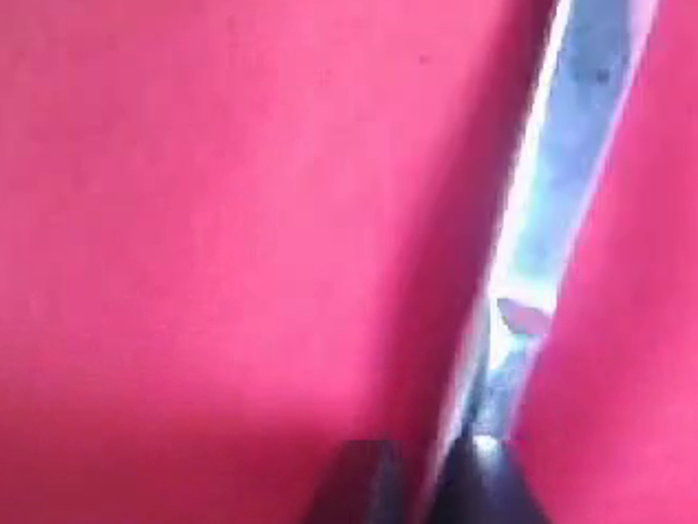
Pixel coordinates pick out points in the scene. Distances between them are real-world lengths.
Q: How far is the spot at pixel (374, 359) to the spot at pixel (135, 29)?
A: 45 millimetres.
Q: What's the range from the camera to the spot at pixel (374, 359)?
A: 125 millimetres.
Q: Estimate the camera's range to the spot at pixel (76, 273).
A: 121 millimetres.
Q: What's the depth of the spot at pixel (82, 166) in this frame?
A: 121 millimetres.
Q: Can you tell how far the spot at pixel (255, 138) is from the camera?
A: 122 millimetres.
